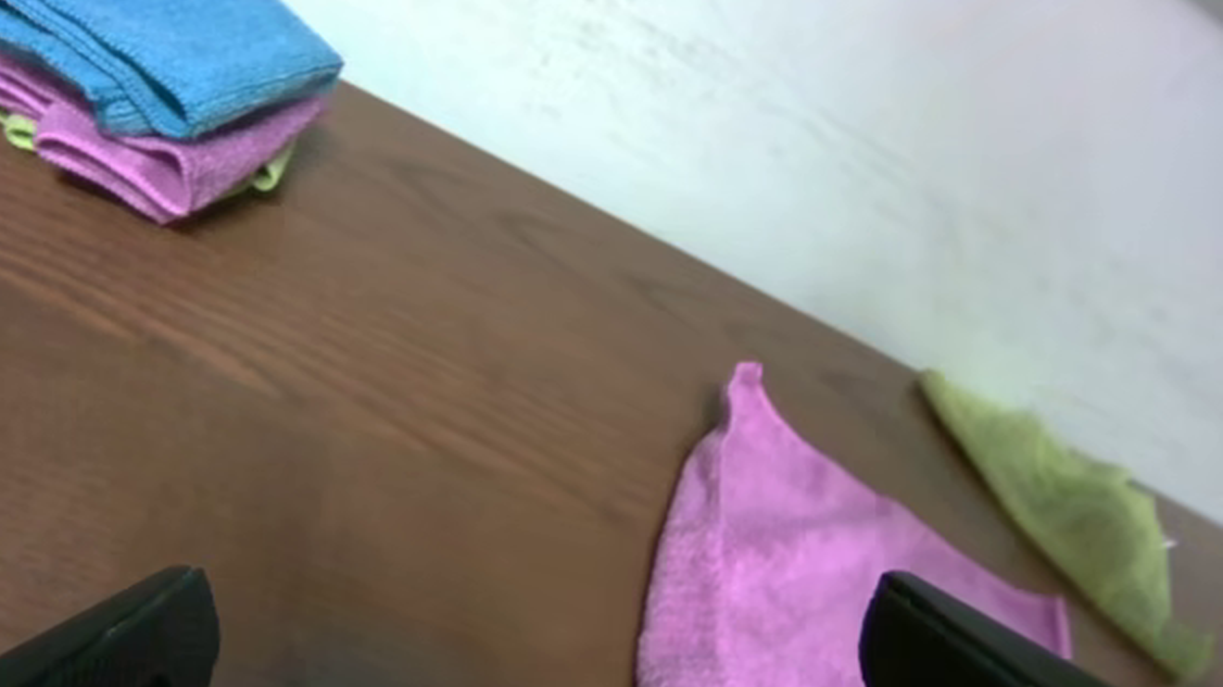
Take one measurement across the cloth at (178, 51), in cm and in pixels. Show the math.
Real size ≈ 15.4 cm
Edge pixels: (3, 51), (333, 51)
Size in pixels = 333 − 3 = 330 px
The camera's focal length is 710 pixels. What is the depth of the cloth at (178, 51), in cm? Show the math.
Depth = focal length × real size ÷ size in pixels = 710 × 15.4 ÷ 330 = 33.1 cm
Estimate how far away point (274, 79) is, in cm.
34.9
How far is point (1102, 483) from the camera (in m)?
0.607
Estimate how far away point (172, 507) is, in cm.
24.9
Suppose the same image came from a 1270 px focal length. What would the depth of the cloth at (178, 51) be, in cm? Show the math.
Depth = focal length × real size ÷ size in pixels = 1270 × 15.4 ÷ 330 = 59.3 cm
